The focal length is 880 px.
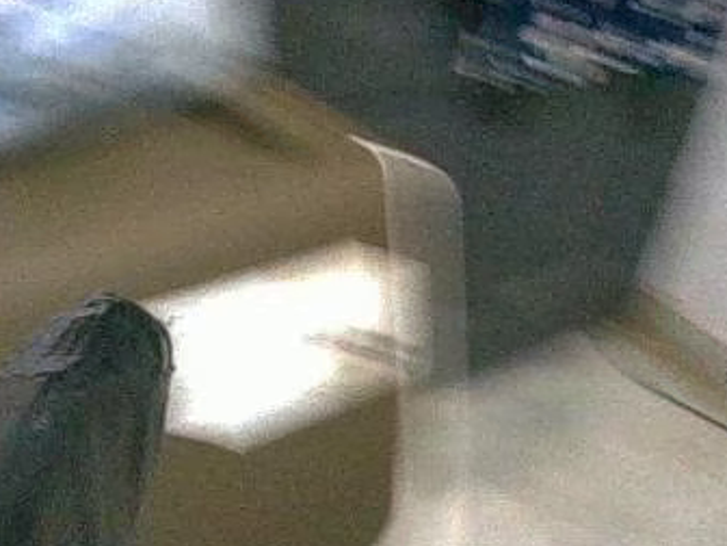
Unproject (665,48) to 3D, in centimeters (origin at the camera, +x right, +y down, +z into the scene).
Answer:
(37.2, -27.5, 107.8)

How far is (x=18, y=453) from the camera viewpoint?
66mm

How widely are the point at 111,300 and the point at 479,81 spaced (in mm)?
907

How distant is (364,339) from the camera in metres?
0.373

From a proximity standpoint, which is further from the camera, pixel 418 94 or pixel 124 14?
pixel 418 94

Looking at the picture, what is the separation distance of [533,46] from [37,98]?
710 mm

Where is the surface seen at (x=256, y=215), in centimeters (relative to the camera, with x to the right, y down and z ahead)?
(-4.1, -2.2, 34.3)

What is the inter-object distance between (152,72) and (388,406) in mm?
182

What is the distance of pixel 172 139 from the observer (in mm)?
409

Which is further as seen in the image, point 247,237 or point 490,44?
point 490,44

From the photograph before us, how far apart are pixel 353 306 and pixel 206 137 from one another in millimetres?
114

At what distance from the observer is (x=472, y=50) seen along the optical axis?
3.078 ft

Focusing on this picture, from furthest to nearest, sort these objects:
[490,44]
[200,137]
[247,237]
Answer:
[490,44]
[200,137]
[247,237]

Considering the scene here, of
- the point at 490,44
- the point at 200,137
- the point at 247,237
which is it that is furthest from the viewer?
the point at 490,44

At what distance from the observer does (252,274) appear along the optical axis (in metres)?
0.328

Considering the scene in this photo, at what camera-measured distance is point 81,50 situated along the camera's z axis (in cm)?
35.2

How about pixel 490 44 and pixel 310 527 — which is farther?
pixel 490 44

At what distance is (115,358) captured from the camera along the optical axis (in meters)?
0.082

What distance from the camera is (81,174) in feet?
1.234

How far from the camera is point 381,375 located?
0.385 m

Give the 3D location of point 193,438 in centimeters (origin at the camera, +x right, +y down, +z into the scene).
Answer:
(-6.3, 6.2, 32.6)

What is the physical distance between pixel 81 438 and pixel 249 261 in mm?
256

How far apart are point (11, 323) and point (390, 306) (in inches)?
6.25
